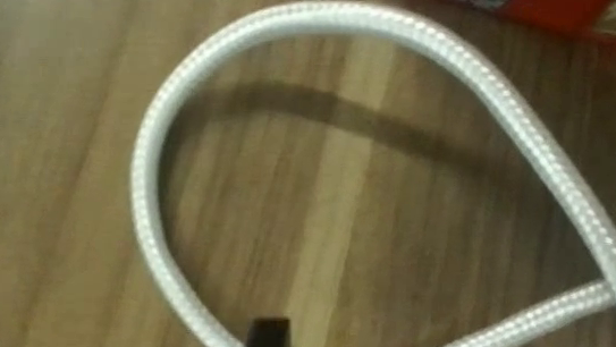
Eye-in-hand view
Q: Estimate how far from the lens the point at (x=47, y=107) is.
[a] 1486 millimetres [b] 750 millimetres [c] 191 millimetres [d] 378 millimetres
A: c
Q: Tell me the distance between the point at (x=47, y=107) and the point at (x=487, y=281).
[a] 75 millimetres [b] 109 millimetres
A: b
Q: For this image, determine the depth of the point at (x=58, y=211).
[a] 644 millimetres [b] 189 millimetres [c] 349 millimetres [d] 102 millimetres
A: b
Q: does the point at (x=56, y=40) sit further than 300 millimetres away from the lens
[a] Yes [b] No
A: b
